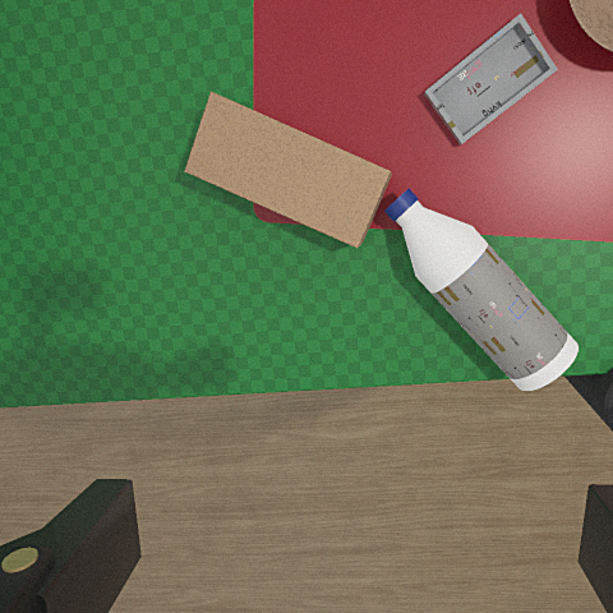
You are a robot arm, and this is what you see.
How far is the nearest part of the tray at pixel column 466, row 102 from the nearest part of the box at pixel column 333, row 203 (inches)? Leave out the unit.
2.6
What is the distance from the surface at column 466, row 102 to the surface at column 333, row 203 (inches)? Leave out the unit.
6.1
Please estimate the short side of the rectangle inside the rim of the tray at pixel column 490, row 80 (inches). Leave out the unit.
1.8
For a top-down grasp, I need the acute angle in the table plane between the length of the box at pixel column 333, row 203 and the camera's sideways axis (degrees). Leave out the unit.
22
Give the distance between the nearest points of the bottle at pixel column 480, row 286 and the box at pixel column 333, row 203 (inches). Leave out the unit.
0.3
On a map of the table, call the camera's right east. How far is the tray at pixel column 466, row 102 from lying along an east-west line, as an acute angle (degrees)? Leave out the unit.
39
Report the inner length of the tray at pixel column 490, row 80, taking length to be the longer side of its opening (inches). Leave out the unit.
3.5
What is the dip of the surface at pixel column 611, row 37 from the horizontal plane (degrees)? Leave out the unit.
48
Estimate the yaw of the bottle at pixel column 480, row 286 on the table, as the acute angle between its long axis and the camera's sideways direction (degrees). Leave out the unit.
45
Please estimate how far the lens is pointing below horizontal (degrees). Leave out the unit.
73
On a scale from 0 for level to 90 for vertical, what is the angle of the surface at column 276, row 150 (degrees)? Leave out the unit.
0
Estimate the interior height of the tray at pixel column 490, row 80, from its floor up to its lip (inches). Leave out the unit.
0.4
